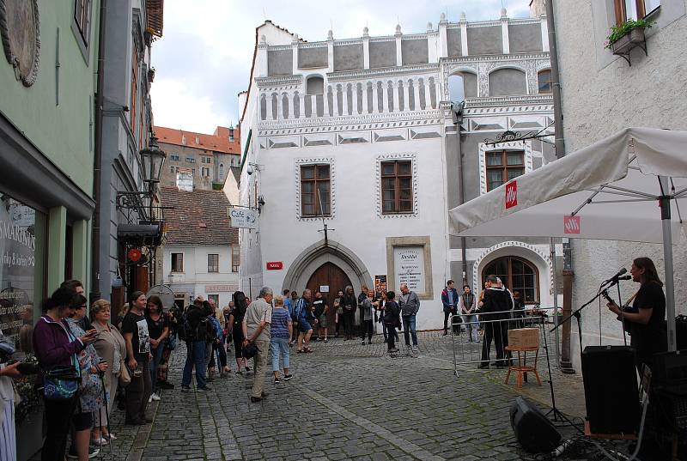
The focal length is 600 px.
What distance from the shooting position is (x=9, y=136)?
5.02 meters

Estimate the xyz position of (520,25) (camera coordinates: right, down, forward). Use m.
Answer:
(6.29, -7.28, 21.23)

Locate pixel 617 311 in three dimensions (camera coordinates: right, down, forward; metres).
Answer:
(2.44, 0.72, 5.34)

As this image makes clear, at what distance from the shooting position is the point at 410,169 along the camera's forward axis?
2131cm

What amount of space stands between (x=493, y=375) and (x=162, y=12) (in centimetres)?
1689

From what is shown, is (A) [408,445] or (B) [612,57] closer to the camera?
(A) [408,445]

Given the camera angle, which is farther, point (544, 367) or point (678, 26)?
point (544, 367)

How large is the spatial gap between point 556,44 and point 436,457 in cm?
751

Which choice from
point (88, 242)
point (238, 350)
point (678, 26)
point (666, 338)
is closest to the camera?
point (666, 338)

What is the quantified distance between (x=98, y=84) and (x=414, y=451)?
25.4ft

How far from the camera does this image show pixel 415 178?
2112 cm

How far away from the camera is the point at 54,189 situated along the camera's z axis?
6.91 meters

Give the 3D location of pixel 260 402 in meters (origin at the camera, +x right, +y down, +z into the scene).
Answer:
(-1.20, 2.48, 8.65)

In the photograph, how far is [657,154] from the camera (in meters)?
4.33

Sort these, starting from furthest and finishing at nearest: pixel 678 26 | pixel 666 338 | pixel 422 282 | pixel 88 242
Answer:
pixel 422 282 → pixel 88 242 → pixel 678 26 → pixel 666 338

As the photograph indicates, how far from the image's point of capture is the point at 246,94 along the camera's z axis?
3008 centimetres

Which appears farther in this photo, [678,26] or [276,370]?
[276,370]

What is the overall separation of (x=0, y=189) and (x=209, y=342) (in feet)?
18.1

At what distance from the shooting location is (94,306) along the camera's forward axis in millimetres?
6488

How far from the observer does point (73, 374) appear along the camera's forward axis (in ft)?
16.1

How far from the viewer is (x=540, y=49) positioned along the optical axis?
69.2ft

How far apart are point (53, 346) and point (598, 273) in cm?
754

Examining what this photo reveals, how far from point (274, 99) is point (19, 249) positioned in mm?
16546
